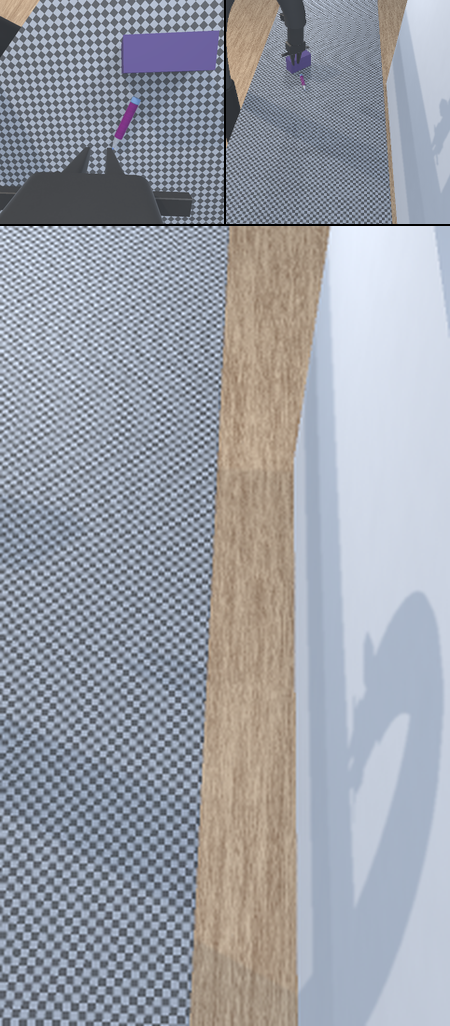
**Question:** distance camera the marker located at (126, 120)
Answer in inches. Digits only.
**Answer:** 9.5

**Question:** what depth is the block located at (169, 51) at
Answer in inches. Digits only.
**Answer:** 6.9

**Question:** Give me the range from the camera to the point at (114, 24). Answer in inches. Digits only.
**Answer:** 8.9

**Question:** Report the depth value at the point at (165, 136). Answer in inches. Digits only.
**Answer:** 10.2

